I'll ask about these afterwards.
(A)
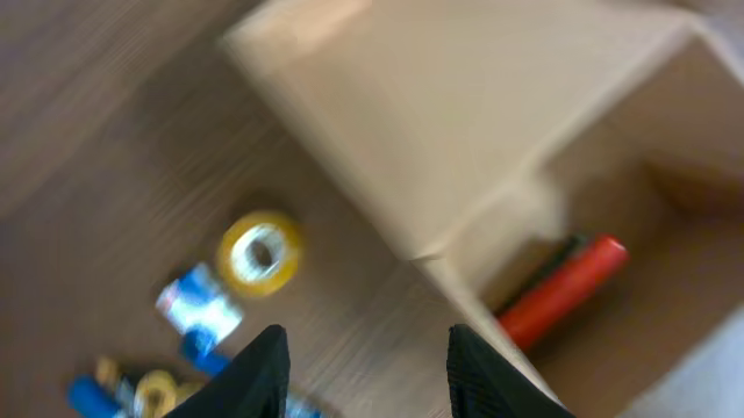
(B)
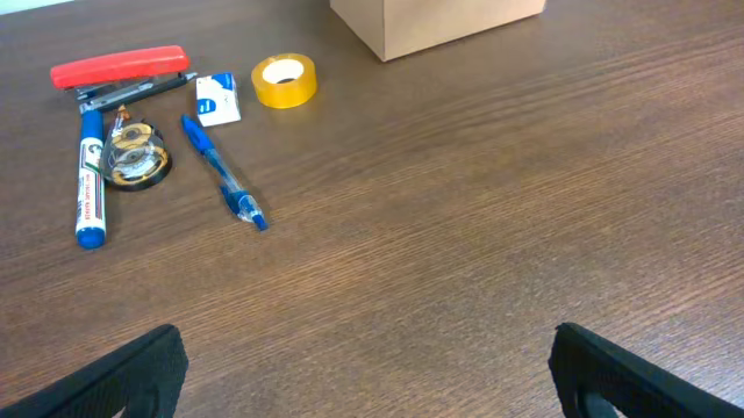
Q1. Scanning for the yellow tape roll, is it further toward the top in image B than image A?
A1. Yes.

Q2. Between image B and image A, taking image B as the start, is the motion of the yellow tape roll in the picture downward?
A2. Yes.

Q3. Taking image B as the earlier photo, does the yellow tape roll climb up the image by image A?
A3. No.

